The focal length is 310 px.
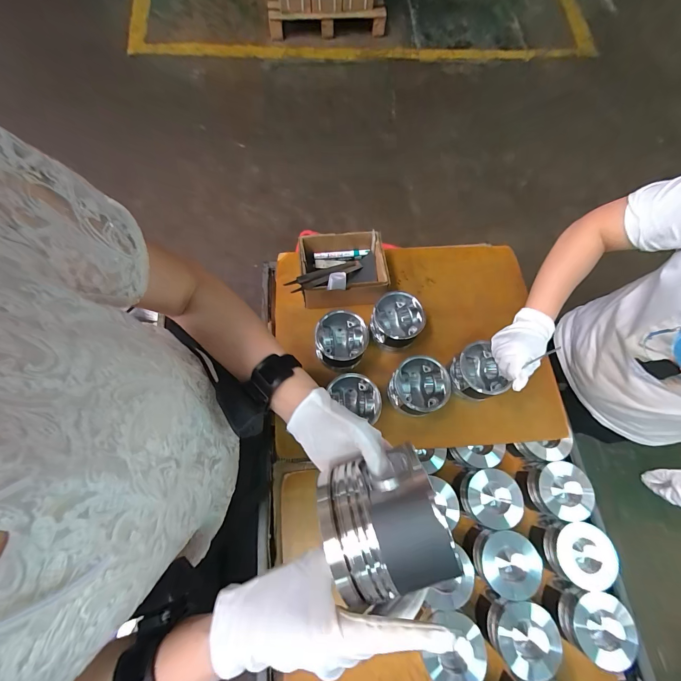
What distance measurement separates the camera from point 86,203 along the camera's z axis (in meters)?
0.225

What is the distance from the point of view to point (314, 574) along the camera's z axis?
0.250 metres

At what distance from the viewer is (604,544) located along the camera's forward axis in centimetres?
61.3

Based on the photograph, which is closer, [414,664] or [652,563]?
[414,664]

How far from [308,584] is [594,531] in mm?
683

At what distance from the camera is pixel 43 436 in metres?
0.179

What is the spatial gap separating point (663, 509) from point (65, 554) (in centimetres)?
188.0

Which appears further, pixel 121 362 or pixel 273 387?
pixel 273 387

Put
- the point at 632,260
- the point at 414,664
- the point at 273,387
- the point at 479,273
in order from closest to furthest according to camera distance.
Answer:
the point at 273,387 < the point at 414,664 < the point at 479,273 < the point at 632,260

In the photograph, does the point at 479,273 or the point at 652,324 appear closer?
the point at 652,324

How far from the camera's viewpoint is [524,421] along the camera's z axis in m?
0.684

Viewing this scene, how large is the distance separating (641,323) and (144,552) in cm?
73.0

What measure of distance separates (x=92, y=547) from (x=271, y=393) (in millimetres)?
184

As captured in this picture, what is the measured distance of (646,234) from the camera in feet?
1.582

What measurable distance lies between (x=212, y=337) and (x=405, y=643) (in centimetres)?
32.8

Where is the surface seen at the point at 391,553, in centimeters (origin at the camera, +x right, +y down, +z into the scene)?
(4.2, 17.6, 25.9)

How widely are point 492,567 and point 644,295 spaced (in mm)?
578

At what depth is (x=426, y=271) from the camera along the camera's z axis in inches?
32.46

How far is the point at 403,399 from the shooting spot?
24.81 inches

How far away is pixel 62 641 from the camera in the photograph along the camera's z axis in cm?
18.7

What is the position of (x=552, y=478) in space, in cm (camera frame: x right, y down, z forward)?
(46.1, 30.0, 68.2)

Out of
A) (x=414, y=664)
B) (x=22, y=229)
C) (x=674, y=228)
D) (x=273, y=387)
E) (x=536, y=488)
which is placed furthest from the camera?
(x=536, y=488)

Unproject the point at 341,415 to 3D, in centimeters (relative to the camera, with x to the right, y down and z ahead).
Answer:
(0.1, 7.6, 31.7)
